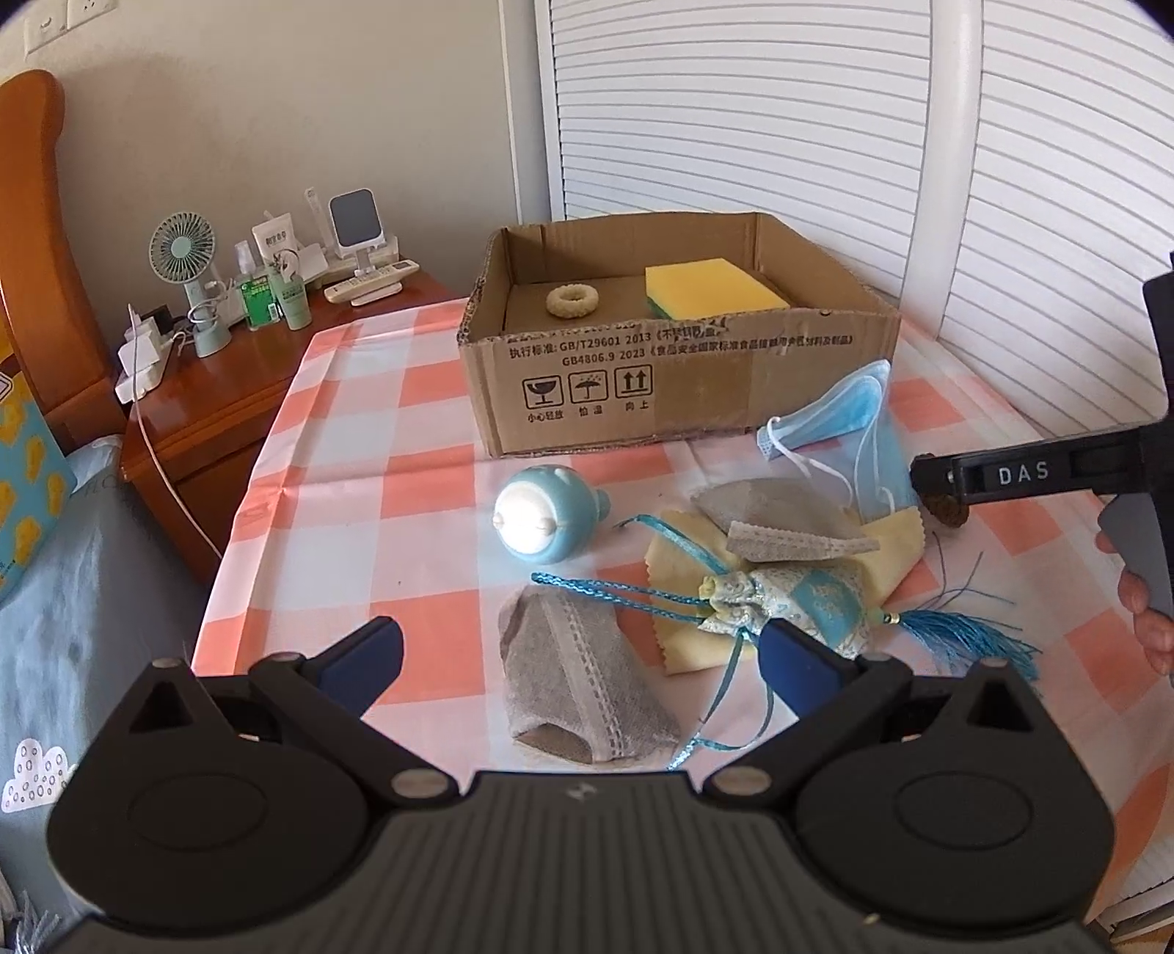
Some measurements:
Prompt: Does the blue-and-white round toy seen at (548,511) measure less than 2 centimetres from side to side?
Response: no

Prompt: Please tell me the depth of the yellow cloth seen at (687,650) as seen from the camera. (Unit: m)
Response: 0.212 metres

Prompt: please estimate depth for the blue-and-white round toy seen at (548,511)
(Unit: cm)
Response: 23.2 centimetres

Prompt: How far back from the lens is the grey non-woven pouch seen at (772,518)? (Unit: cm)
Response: 22.2 centimetres

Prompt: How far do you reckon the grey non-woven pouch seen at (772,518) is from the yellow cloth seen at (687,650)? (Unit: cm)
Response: 6.6 centimetres

